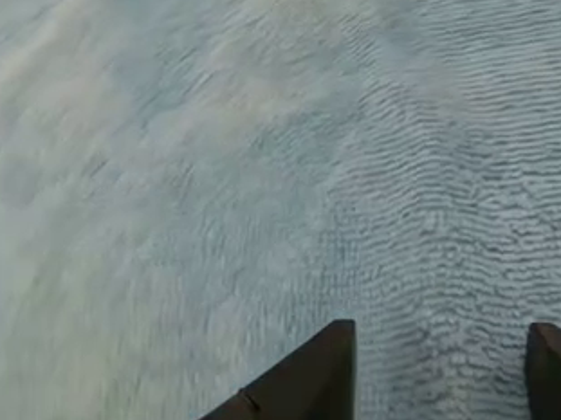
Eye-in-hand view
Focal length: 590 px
Ranking the surface at 184,67 and the surface at 531,110 by distance from the camera, which comes out farther?

surface at 184,67

For this image, determine the depth of the surface at 341,264. I need it in cm. Digits only.

12.3

Where along the depth axis is the surface at 145,159, counting from the camera (cm)? Digits only.

16.0

Please tell me the depth of the surface at 515,76 as seen from the camera. I need it in cm. Digits only.

12.9

Guess how far the surface at 397,80 is from the lens. I need it in cm. Digits only.

14.1

Tell me how far into the scene the surface at 235,166 sits, measured from the camera. I need it in cm. Digits only.

14.7

Distance of the surface at 341,264 relative to the surface at 235,166 (cm)? Digits only.

4.0

